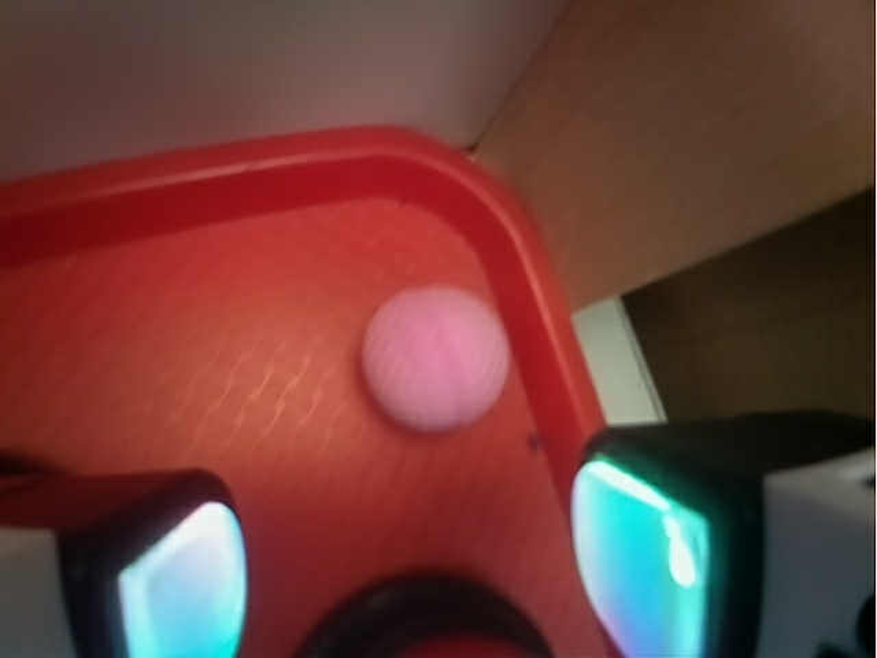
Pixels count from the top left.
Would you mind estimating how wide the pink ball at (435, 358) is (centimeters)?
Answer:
4.2 centimeters
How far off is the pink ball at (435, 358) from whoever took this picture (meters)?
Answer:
0.117 meters
